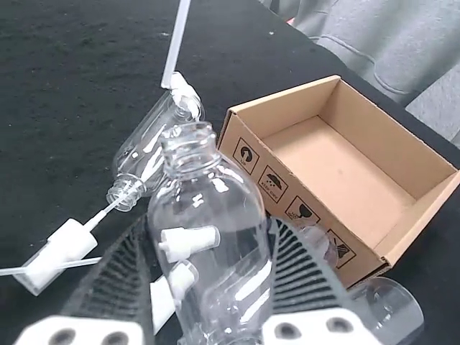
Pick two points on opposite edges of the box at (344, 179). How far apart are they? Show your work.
Actual size: about 16.0 cm
Opposite edges: (249, 102), (416, 238)
Size in pixels = sqrt((416 - 249)^2 + (238 - 102)^2) = 215 px
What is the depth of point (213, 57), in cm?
40.9
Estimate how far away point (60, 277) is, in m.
0.197
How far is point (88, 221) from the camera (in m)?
0.211
